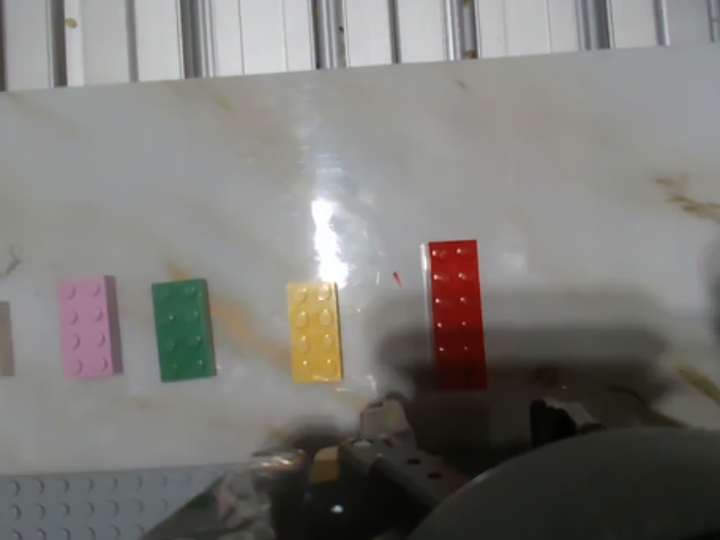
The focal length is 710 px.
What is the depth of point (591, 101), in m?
0.24
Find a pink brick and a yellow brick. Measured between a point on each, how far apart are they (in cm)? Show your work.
Pink brick: at (87, 294), depth ~ 23.1 cm
Yellow brick: at (315, 341), depth ~ 23.1 cm
Gap across the image ~ 7.5 cm
Depth gap = 23.1 - 23.1 = 0.0 cm
Distance = sqrt(gap across the image**2 + depth gap**2) = sqrt(7.5**2 + 0.0**2) = 7.5 cm
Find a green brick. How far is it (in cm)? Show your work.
Position in the image: (182, 316)
Edge pixels: (178, 282), (188, 378)
Size in pixels = sqrt((188 - 178)**2 + (378 - 282)**2) = 97 px
Actual size ~ 3.1 cm
Depth = focal length * actual size / size in pixels = 710 * 3.1 / 97 = 22.7 cm
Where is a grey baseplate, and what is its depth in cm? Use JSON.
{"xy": [79, 506], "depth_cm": 23.3}
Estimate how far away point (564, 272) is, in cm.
24.0
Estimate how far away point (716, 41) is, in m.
0.24
